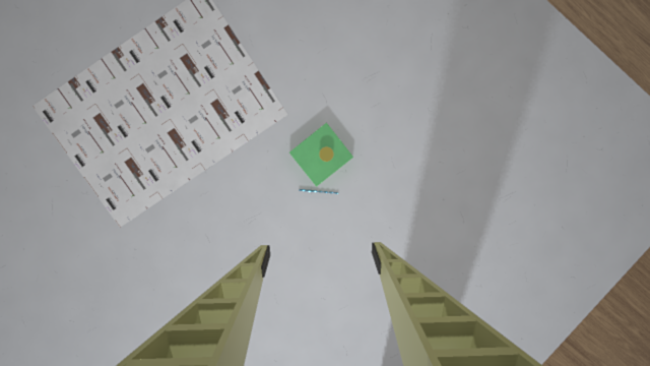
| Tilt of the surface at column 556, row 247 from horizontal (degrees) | 0 degrees |
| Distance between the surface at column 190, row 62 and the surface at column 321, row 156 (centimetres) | 23.0 centimeters |
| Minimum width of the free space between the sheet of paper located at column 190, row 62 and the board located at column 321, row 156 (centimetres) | 4.5 centimeters |
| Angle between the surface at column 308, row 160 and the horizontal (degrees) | 0 degrees |
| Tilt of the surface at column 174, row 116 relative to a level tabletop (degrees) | 0 degrees |
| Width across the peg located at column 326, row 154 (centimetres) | 2.0 centimeters |
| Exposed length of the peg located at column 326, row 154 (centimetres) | 0.8 centimeters |
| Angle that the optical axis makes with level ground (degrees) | 87 degrees |
